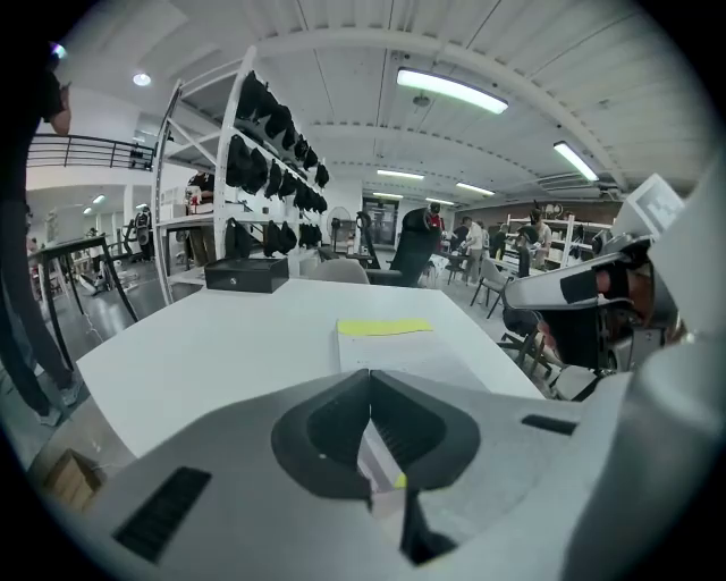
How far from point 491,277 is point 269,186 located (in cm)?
255.1

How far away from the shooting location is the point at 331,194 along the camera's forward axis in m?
4.647

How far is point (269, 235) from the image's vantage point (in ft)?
3.333

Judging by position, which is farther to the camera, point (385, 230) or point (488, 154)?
point (385, 230)

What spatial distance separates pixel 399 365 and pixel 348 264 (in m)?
0.685

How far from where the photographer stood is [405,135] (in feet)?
8.333

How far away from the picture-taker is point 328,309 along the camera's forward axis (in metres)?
0.390

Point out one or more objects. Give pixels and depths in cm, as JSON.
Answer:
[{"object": "book", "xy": [391, 346], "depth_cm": 26.3}]

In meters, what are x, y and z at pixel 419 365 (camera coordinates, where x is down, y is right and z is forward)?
(0.113, 0.075, 0.223)

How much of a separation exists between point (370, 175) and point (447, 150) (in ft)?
7.588

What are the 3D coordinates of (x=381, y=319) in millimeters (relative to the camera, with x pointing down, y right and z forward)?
(72, 34, 361)

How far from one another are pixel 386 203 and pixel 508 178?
133.04 inches

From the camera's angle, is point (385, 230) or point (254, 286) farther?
point (385, 230)

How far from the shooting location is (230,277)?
16.42 inches

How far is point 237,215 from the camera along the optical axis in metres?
0.706

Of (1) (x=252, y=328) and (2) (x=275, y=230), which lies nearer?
(1) (x=252, y=328)

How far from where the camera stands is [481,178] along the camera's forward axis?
368.0 centimetres

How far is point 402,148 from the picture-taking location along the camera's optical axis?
3.028m
